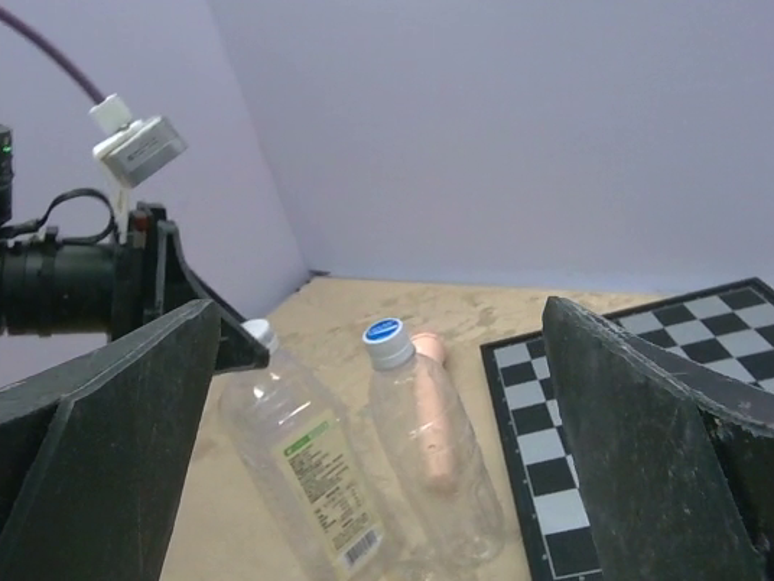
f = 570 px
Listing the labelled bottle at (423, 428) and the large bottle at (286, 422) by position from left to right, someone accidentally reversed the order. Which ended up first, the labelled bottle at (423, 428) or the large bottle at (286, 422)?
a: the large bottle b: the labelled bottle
b
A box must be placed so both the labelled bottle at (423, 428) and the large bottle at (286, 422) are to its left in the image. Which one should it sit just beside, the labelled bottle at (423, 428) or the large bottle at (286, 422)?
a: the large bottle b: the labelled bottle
b
